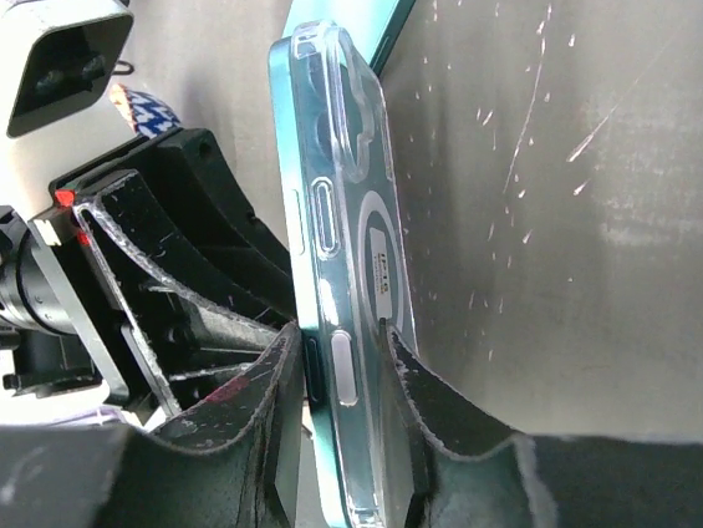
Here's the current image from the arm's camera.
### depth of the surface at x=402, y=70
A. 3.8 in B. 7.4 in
B.

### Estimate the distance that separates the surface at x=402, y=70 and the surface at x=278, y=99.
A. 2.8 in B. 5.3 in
A.

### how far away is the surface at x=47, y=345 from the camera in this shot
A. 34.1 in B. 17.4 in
B.

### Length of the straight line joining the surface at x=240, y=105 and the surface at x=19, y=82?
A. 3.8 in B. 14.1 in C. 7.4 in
C.

